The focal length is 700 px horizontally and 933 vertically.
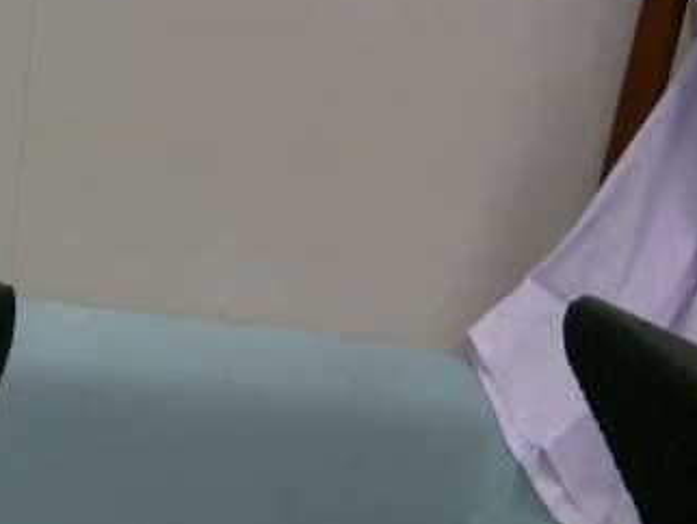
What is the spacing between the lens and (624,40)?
0.949 m

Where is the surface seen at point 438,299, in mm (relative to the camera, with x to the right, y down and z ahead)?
(106, 37, 900)

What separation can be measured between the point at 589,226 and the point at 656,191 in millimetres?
80

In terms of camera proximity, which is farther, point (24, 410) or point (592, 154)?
point (592, 154)

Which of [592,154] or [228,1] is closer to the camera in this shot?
[228,1]

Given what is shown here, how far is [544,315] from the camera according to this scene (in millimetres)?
934

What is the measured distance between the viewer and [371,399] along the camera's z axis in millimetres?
793

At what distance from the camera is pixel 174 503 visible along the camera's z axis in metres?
0.690

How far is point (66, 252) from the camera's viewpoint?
673mm

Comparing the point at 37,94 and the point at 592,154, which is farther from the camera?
the point at 592,154

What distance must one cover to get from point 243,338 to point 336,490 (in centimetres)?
16.7

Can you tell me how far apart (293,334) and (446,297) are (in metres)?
0.217

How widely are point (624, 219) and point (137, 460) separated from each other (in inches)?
24.47

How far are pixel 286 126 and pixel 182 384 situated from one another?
23.5 centimetres

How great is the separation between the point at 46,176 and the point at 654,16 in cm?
73.1

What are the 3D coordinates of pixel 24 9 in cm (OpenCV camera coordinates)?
(-29.4, -17.3, 61.0)

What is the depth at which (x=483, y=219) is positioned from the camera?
35.66 inches

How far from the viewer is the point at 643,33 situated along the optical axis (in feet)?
3.093

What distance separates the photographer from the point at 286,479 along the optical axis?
74.9 cm

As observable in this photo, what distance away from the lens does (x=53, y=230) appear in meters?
0.662

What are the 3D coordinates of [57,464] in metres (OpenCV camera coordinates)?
(-0.275, 0.143, 0.624)
